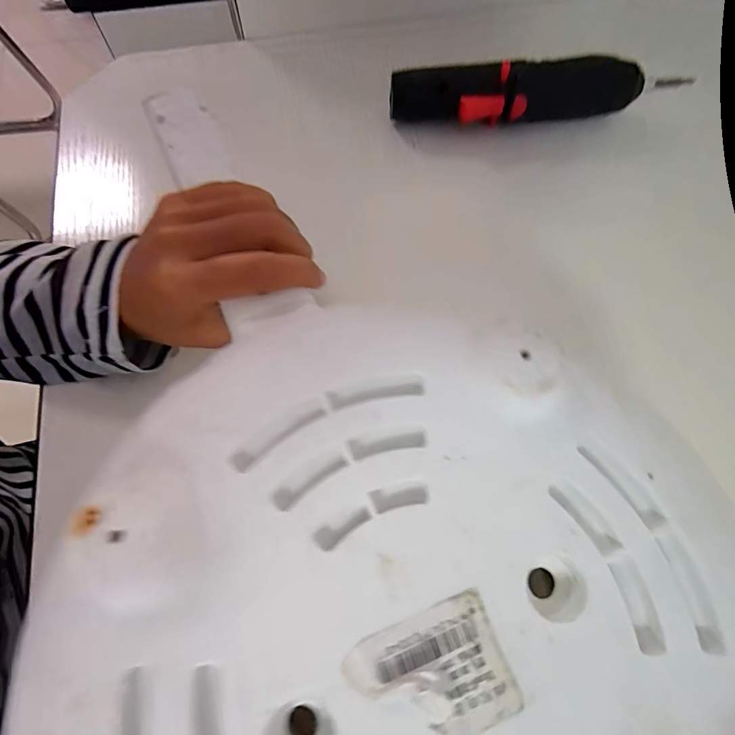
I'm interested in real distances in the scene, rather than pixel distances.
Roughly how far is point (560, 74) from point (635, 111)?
73 mm

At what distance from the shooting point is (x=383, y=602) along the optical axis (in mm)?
95

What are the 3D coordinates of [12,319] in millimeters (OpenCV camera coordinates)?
(-188, -26, 222)

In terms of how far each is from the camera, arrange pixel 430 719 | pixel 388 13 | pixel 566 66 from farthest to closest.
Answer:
pixel 388 13, pixel 566 66, pixel 430 719

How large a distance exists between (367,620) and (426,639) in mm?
14

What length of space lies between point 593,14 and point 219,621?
59.9 cm

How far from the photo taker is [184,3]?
446 mm

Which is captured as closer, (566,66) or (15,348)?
(15,348)

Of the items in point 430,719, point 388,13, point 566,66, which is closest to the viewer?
point 430,719

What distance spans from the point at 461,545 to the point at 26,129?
6.411 feet

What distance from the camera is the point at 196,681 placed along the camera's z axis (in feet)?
0.290

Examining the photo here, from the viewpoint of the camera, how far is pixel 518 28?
0.426 metres

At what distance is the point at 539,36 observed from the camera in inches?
17.19

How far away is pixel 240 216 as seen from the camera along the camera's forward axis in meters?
0.190

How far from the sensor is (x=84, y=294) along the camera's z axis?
21.6 centimetres

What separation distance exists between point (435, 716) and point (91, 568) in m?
0.077

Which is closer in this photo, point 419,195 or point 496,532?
point 496,532

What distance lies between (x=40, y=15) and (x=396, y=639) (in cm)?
265.0

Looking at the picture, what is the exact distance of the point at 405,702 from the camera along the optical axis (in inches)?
3.41

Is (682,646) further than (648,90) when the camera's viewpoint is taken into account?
No

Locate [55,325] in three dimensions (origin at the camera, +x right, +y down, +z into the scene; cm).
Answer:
(-16.6, -2.3, 22.4)

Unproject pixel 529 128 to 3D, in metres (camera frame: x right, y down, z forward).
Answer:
(0.132, -0.194, 0.341)

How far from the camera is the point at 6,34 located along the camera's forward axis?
1288 millimetres
